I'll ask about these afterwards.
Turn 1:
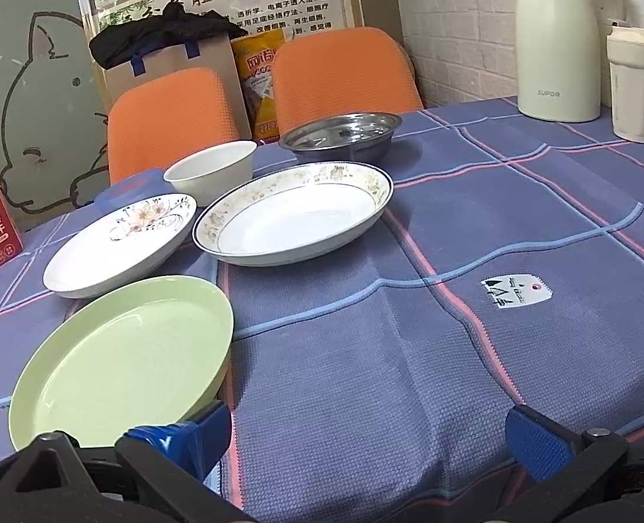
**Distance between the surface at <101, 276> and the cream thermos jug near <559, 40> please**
24.8 inches.

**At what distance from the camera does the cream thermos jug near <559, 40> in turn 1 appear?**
18.6 inches.

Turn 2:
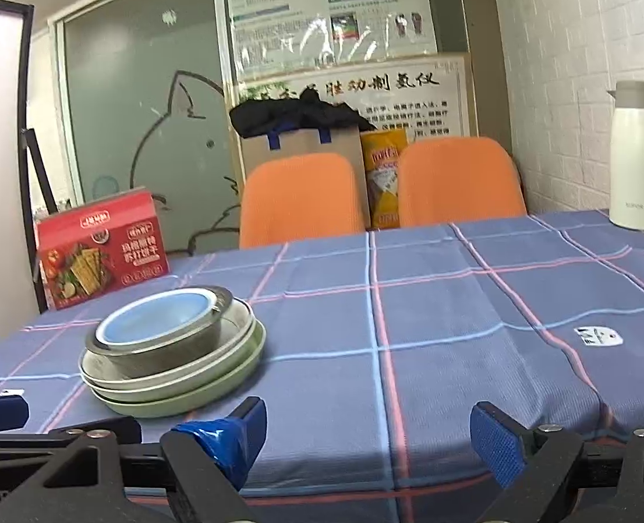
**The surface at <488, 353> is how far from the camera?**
13.0 inches.

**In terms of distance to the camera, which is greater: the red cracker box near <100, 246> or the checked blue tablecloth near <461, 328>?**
The red cracker box.

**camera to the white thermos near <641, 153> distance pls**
21.7 inches.

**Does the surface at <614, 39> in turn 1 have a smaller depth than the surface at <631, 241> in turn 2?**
Yep.

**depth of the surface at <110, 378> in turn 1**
10.5 inches.

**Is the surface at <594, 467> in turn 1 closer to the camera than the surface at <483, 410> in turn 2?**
Yep.

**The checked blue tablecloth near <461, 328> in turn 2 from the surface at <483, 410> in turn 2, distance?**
10.7 inches.

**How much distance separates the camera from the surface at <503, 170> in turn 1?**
16.3 inches.

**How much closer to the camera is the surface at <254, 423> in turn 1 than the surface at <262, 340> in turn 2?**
6.9 inches.

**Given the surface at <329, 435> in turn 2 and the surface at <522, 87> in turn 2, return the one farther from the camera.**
The surface at <522, 87> in turn 2.

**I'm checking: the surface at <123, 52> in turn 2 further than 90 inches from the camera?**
Nope.

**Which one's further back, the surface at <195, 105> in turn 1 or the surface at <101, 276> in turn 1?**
The surface at <195, 105> in turn 1.

